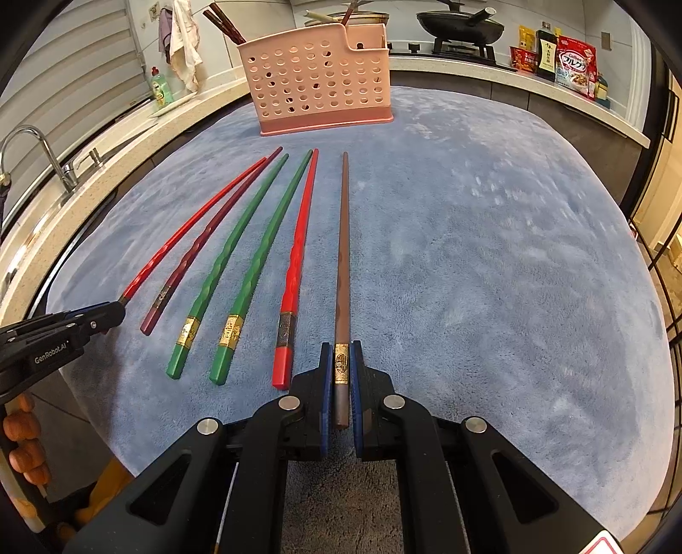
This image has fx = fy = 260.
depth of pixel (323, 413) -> ~7.4 centimetres
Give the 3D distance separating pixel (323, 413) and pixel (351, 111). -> ~34.0 centimetres
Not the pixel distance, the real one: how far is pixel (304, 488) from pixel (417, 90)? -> ~62.3 centimetres
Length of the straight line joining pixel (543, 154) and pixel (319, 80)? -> ~29.5 centimetres
